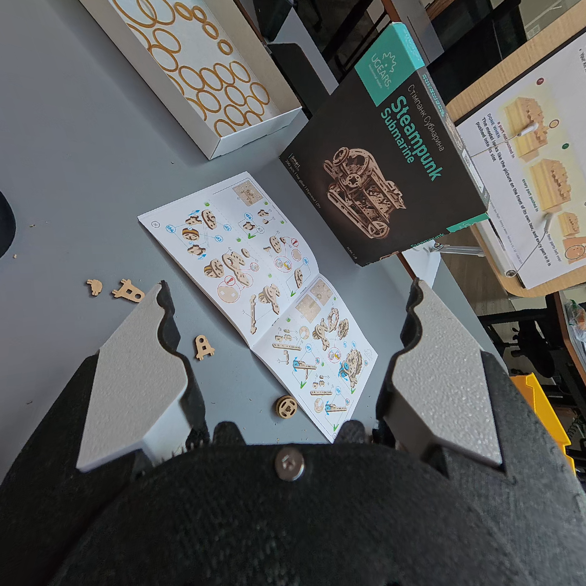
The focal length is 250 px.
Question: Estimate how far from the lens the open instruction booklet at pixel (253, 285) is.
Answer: Approx. 248 mm.

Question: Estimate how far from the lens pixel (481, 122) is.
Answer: Approx. 322 mm.

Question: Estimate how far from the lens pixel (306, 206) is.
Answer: Approx. 345 mm.

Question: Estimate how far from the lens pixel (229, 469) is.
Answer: Approx. 49 mm.

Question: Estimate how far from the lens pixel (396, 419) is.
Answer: Approx. 68 mm.

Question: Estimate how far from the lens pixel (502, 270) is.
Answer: Approx. 389 mm.

